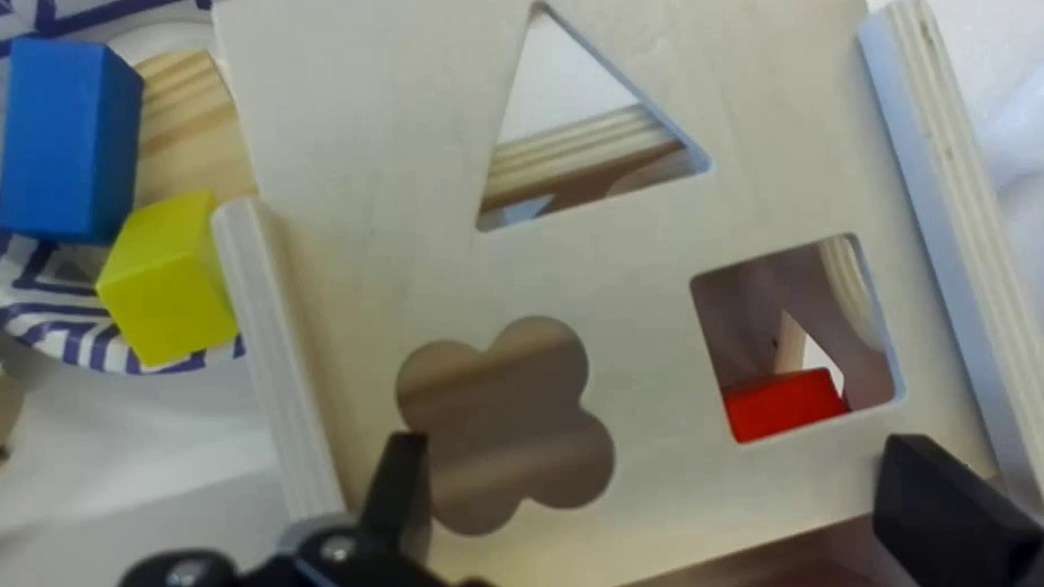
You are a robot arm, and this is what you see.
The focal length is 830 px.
Prompt: How long is the cube located at (74, 88) at its longest point?
Response: Roughly 61 mm

Prompt: Give me the range from the camera to the cube located at (74, 88).
Response: Roughly 254 mm

